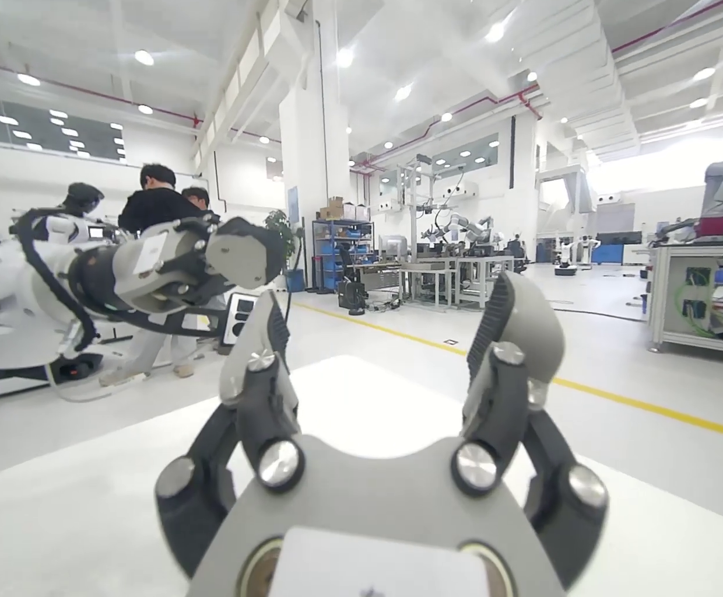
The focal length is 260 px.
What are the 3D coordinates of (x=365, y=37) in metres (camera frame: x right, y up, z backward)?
(0.088, 4.756, -4.403)

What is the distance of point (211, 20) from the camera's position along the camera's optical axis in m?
4.325

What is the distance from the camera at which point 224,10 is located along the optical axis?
422.6cm

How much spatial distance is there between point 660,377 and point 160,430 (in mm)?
2726

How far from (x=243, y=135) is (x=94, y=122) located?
272.6 centimetres

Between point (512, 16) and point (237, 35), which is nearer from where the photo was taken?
point (512, 16)

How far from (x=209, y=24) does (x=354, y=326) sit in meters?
5.792

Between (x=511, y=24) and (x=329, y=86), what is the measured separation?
3.303 meters

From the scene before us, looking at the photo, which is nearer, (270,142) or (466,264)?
(466,264)

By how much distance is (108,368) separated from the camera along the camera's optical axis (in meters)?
2.319

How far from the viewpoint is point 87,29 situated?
4168 mm

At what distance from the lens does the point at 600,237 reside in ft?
18.964

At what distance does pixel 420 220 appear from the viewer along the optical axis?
484.0cm

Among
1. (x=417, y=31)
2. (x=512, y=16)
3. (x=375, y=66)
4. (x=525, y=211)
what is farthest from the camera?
(x=525, y=211)

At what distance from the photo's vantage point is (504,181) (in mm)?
5991

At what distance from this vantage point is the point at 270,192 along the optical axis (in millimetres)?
6721

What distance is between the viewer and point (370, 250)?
5485mm

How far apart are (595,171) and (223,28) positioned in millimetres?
8520

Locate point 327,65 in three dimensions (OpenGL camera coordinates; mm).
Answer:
(-652, 4562, -4807)

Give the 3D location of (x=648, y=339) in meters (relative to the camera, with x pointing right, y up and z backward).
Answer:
(2.736, -0.390, -2.303)

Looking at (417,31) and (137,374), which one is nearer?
(137,374)

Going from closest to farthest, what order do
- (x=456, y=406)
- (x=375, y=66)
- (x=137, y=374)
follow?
(x=456, y=406) → (x=137, y=374) → (x=375, y=66)

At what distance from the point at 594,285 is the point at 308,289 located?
18.900 ft
